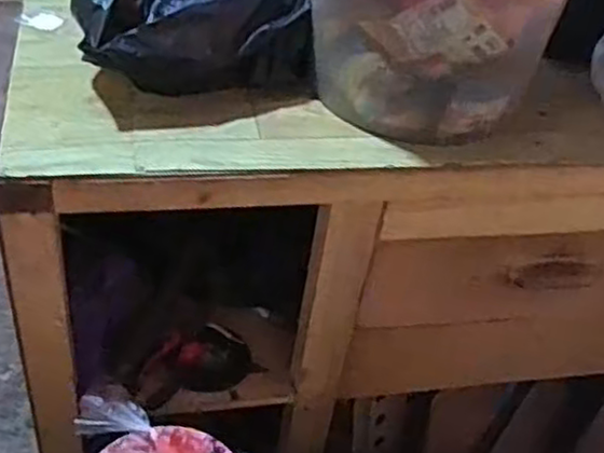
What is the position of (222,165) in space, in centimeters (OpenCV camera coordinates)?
(-6.8, -5.2, 65.2)

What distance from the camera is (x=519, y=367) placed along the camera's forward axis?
1.030m

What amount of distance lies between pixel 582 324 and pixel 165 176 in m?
0.625

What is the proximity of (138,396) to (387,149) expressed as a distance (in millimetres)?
399

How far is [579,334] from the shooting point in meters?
1.015

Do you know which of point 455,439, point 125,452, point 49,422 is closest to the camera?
point 125,452

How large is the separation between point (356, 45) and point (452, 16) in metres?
0.089

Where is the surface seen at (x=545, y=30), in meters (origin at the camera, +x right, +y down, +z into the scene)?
(0.211, -0.170, 0.673)

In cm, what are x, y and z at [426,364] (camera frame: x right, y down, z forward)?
(16.1, 17.8, 100.2)

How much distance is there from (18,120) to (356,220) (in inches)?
12.44

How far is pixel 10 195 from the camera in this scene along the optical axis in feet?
2.018

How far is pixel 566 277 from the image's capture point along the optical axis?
0.820m

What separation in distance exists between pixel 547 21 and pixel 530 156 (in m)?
0.125

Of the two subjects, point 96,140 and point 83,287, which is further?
point 83,287

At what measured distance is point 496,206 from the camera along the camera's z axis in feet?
2.425

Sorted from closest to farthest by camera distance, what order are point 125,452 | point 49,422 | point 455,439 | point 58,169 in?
point 58,169
point 125,452
point 49,422
point 455,439

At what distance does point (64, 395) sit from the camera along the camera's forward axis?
30.86 inches

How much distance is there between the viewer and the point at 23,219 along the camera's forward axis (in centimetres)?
63.5

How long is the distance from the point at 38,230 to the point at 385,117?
321 mm

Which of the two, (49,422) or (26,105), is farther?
(49,422)

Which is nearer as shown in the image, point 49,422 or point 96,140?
point 96,140

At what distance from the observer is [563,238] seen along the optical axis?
0.811 meters

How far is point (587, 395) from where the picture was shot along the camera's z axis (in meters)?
1.237
